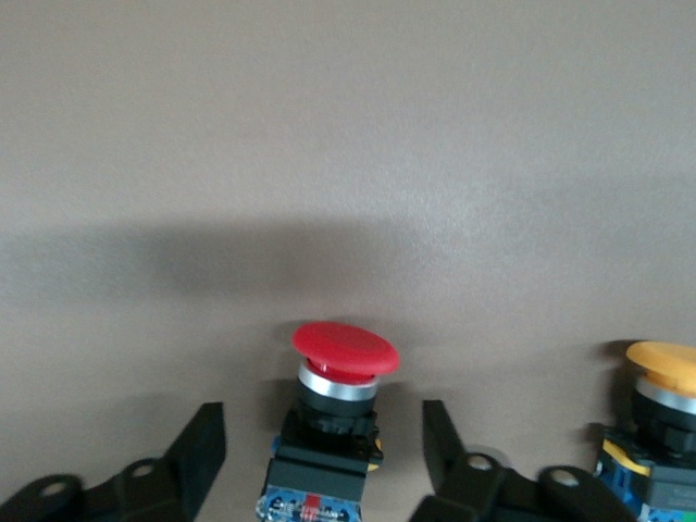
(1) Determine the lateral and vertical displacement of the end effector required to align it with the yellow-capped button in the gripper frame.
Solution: 12.5 centimetres to the right, 2.5 centimetres up
